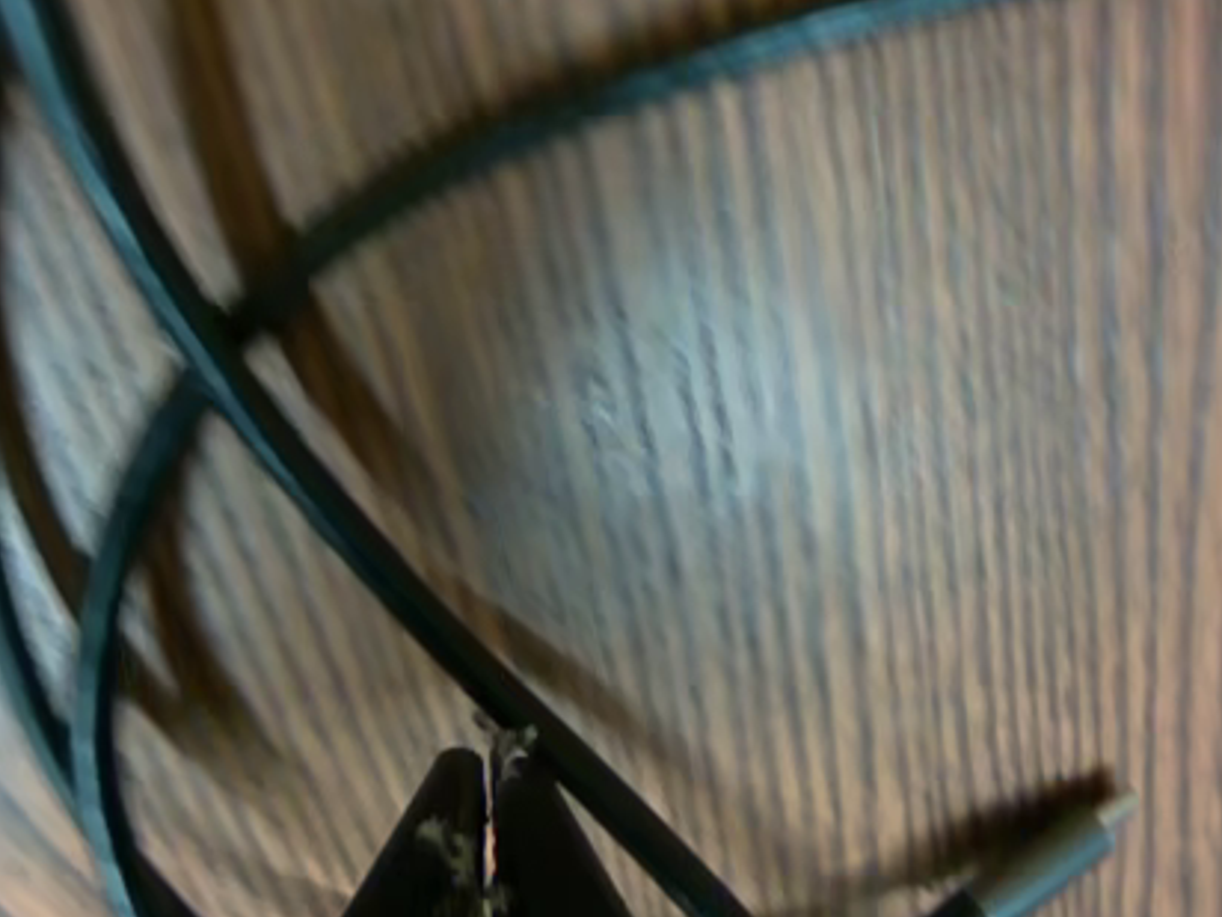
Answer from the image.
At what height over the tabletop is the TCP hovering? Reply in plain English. The drop is 2.0 cm.
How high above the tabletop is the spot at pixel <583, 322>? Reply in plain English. It's 0.0 cm up.
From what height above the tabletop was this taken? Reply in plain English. It's 9.4 cm up.
